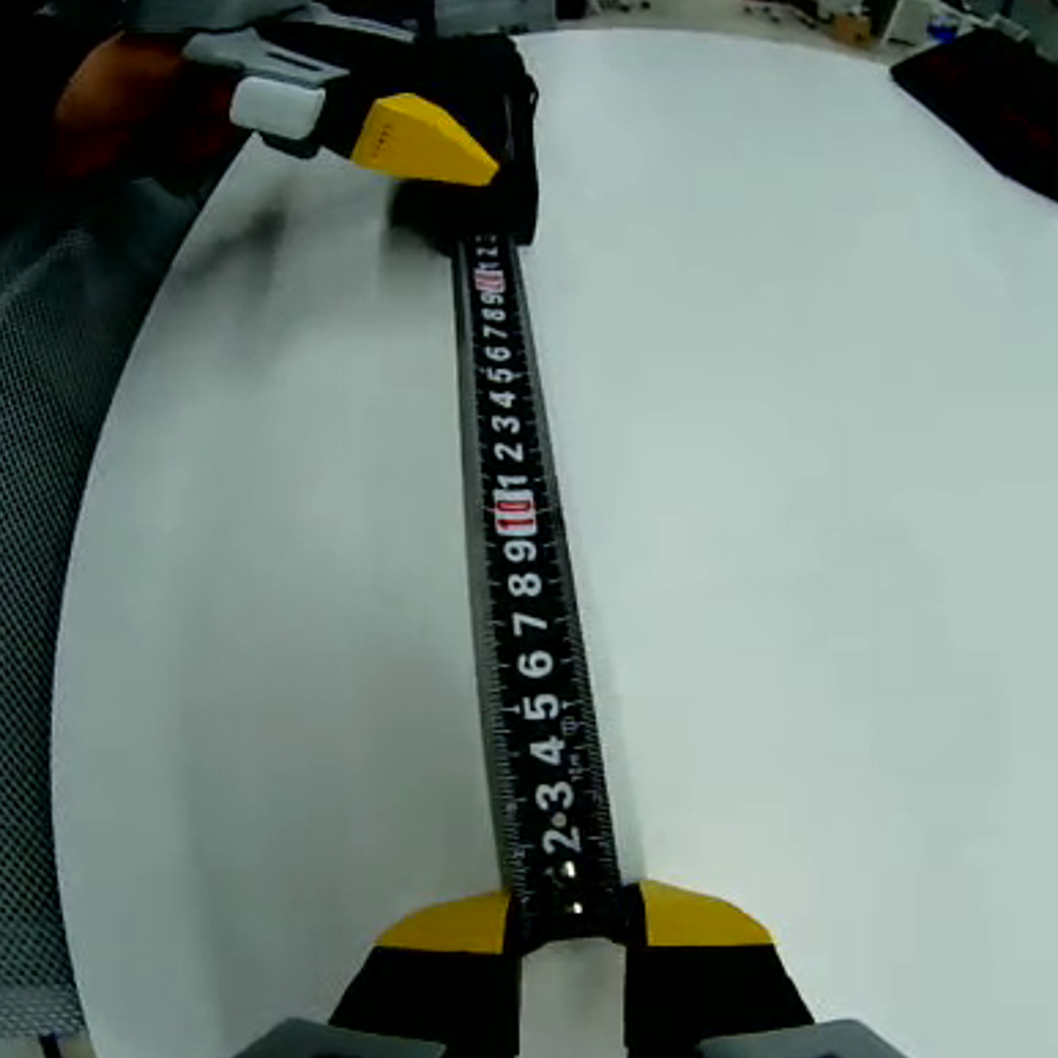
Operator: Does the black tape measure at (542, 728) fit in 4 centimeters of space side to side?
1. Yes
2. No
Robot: 1
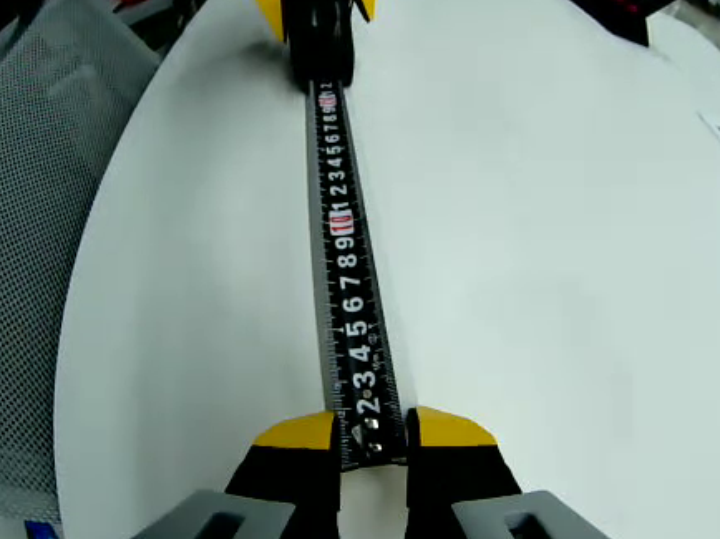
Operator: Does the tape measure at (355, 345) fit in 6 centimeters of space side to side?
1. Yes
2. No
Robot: 1
